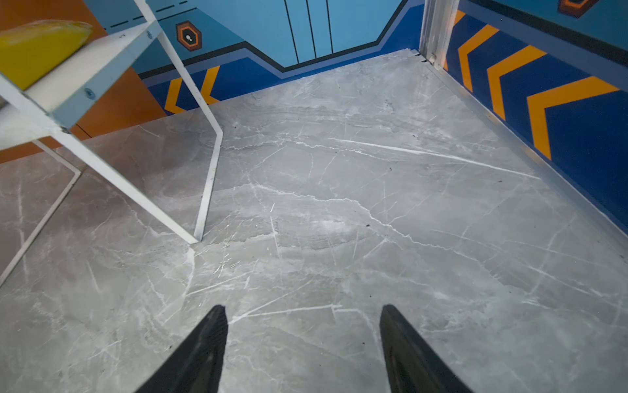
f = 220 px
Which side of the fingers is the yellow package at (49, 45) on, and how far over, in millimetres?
left 259 millimetres
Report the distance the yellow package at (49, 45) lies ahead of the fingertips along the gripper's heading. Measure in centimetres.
19.0 centimetres
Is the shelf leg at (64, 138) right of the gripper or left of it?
left
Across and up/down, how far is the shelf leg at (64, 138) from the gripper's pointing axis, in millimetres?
left 164 millimetres, then up 52 millimetres
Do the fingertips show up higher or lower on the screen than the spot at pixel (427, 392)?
higher
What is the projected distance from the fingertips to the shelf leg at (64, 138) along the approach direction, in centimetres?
8.2 centimetres
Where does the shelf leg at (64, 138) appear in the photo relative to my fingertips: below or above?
above
